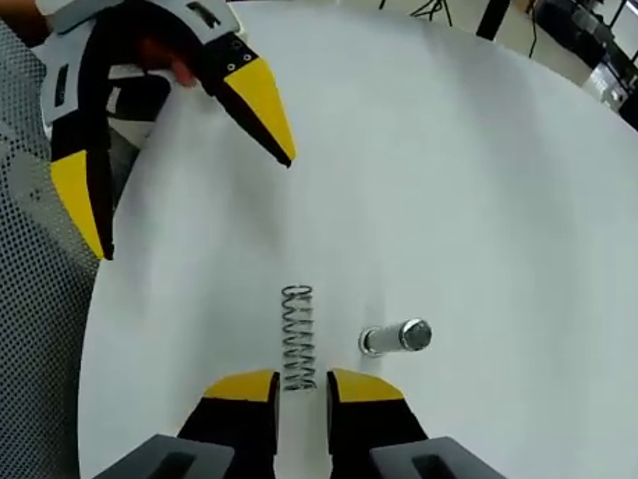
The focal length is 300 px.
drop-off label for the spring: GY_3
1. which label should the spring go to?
GY_3
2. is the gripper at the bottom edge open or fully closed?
partly open
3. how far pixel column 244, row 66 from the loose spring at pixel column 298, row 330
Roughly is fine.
The distance from pixel column 244, row 66 to the loose spring at pixel column 298, row 330 is 127 mm.
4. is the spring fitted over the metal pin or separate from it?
separate from it
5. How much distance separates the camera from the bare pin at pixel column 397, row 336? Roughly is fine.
In camera coordinates, the bare pin at pixel column 397, row 336 has a depth of 94 mm.
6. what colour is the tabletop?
the tabletop is white.
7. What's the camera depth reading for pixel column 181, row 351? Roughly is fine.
Pixel column 181, row 351 has a depth from the camera of 133 mm.
